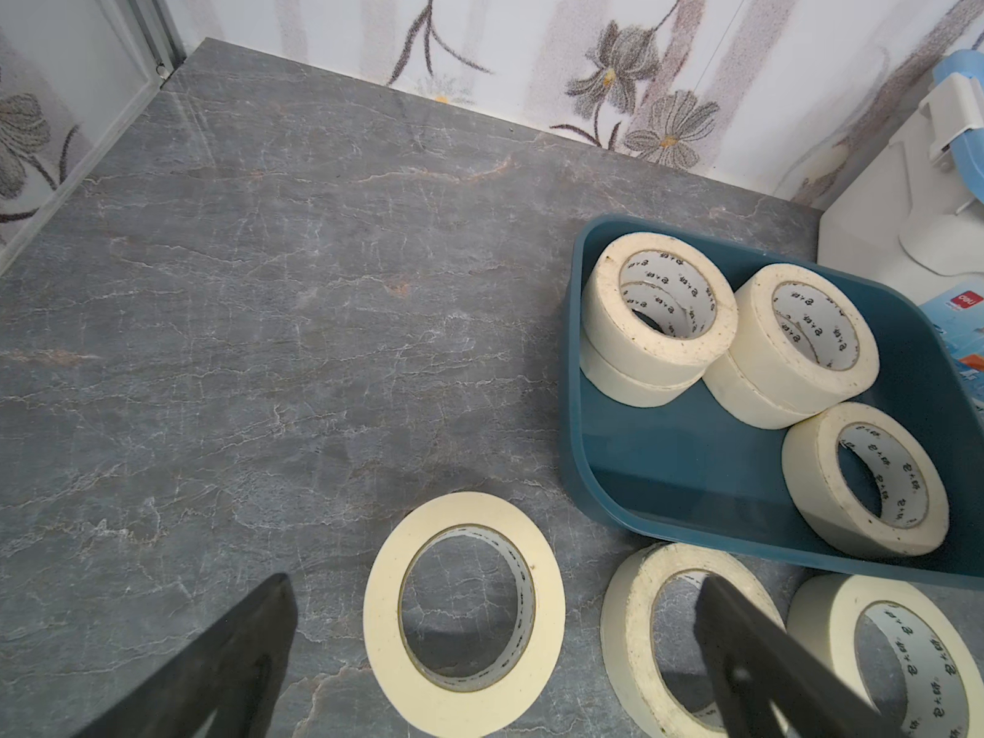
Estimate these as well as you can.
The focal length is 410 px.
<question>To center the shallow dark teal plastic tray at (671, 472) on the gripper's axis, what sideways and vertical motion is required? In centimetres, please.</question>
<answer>Right by 14.6 centimetres, down by 13.5 centimetres.</answer>
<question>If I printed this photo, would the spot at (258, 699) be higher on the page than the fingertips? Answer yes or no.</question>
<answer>No.</answer>
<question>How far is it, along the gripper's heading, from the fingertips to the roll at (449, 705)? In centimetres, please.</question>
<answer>Approximately 5.3 centimetres.</answer>
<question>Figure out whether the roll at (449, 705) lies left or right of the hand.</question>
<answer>Left.</answer>
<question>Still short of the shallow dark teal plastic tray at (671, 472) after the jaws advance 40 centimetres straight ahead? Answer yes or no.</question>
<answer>No.</answer>
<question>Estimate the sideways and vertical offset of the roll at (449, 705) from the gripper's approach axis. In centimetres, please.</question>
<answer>Left by 2.1 centimetres, down by 15.4 centimetres.</answer>
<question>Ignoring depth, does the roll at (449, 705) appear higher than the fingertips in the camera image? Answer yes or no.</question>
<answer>No.</answer>
